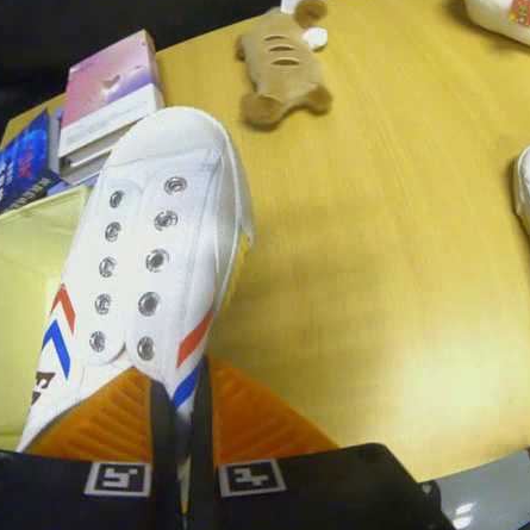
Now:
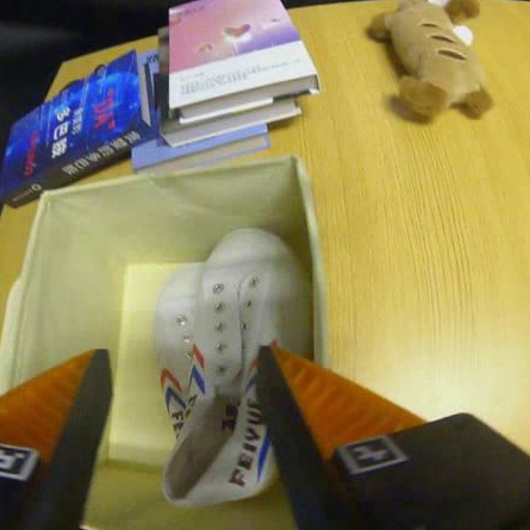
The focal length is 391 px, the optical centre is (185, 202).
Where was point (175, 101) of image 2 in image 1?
[62, 151]
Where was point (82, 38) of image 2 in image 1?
[23, 97]
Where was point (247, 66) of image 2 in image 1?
[109, 114]
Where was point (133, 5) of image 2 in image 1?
[52, 64]
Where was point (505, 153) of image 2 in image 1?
[351, 141]
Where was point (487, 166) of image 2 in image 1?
[331, 158]
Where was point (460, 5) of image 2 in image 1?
[305, 9]
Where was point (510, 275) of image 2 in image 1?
[353, 257]
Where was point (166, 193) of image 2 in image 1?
[31, 221]
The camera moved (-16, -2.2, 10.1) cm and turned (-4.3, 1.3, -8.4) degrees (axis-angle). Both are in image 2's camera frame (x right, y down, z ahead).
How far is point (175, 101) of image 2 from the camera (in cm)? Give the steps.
In image 1: (62, 151)
Lens distortion: too large to triangulate
Depth by eye ≈ 40.8 cm
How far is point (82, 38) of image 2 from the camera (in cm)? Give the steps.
In image 1: (23, 97)
Lens distortion: too large to triangulate
Depth by eye ≈ 71.5 cm
